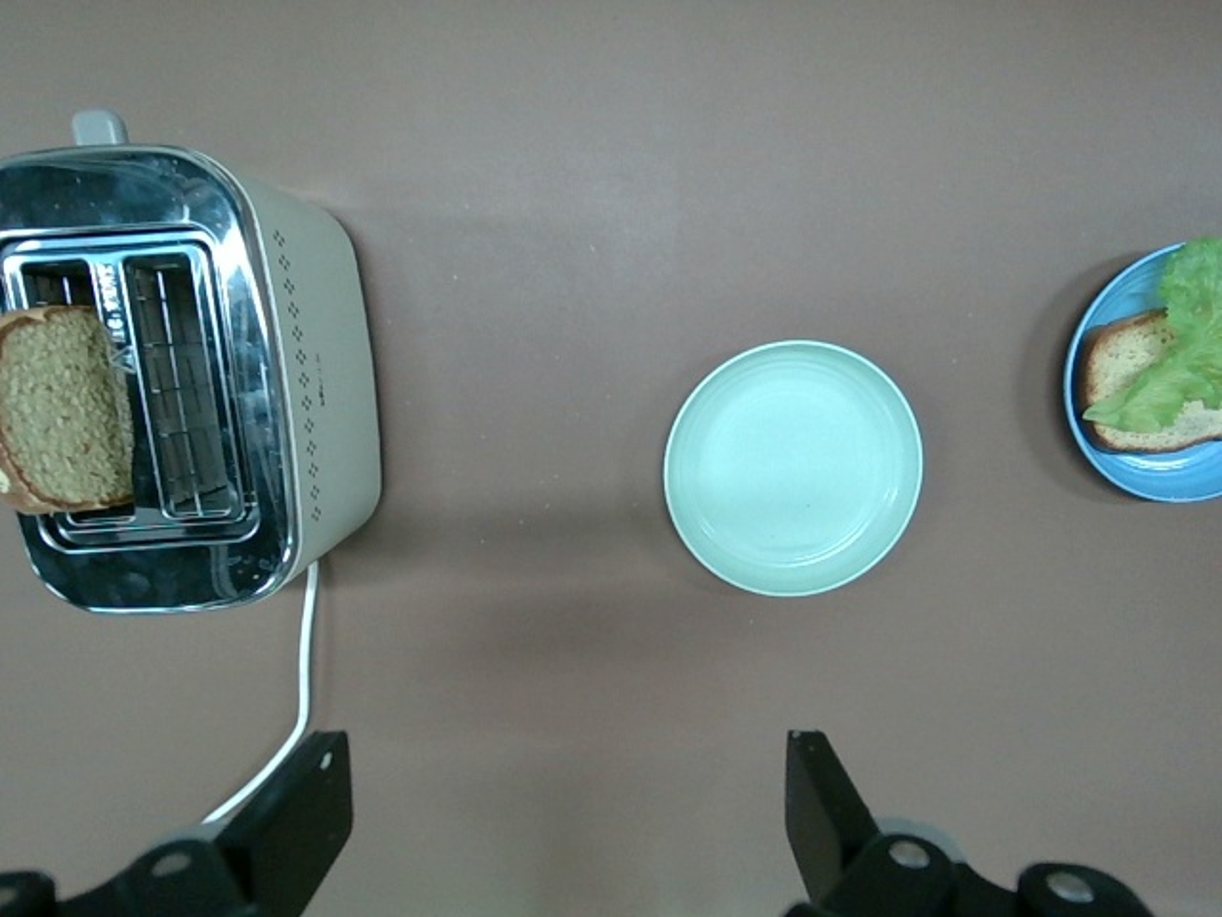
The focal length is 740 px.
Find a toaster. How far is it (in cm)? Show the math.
Location: (222, 285)
Edge pixels: (169, 148), (210, 609)
Span in the image = √((210 − 169)² + (609 − 148)²) = 463 px
Real span ≈ 24.4 cm
Depth = focal length × real span / span in the image = 740 × 24.4 / 463 = 39.0 cm
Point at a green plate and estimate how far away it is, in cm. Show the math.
Location: (791, 472)
Edge pixels: (665, 468), (921, 468)
Span in the image = 921 − 665 = 256 px
Real span ≈ 19.8 cm
Depth = focal length × real span / span in the image = 740 × 19.8 / 256 = 57.2 cm
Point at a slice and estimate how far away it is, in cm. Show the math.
Location: (65, 415)
Edge pixels: (65, 306), (65, 511)
Span in the image = 511 − 306 = 205 px
Real span ≈ 10.6 cm
Depth = focal length × real span / span in the image = 740 × 10.6 / 205 = 38.3 cm
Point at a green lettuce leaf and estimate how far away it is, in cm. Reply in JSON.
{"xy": [1186, 373], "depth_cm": 54.1}
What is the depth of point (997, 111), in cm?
54.4
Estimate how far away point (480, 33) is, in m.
0.53
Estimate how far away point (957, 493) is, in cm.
59.1
